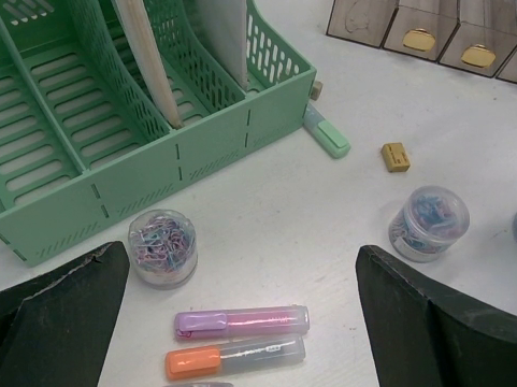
What sideways direction in this view does the purple highlighter at (x=286, y=319) need to be moved for it to be in line with the gripper? Answer: Left
Tell me if the fingertips are on the left or right side of the orange highlighter at (x=271, y=352) as seen in the image. Answer: Left
